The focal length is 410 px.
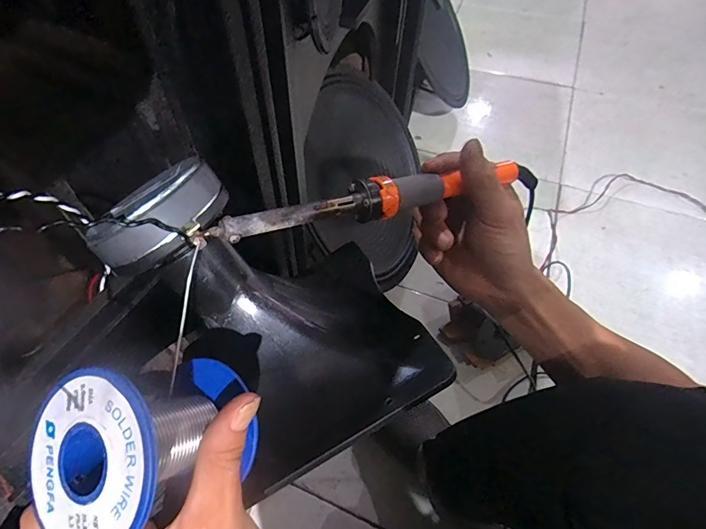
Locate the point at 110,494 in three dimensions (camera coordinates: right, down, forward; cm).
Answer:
(-8.2, 7.7, 13.1)

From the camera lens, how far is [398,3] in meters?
0.621

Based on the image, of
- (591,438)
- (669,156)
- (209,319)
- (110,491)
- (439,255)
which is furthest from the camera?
(669,156)

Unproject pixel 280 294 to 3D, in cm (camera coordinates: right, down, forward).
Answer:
(-4.8, 1.9, 26.2)

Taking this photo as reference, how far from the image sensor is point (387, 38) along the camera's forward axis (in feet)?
2.139

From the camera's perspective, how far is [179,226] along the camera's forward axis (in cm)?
19.8

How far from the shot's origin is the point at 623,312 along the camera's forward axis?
0.804 m

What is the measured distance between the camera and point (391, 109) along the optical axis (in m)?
0.757

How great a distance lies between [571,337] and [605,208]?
0.721 meters

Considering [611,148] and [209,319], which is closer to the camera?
[209,319]

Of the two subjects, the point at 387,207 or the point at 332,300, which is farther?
the point at 332,300

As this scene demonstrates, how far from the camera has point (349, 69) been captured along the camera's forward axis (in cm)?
66.7

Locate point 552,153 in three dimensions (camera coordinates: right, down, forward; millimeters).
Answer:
(460, -259, 1001)

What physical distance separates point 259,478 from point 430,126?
38.74 inches

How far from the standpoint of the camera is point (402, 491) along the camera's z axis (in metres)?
0.615

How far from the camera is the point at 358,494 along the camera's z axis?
60.8cm

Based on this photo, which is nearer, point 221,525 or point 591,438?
point 221,525

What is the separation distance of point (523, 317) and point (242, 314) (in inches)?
8.56

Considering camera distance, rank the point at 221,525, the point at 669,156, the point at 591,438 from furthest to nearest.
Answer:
the point at 669,156 > the point at 591,438 > the point at 221,525

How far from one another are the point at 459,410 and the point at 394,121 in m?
0.514

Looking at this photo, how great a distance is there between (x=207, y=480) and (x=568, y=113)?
1236 mm

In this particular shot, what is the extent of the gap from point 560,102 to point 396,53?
2.166ft

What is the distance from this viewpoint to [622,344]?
0.356 m
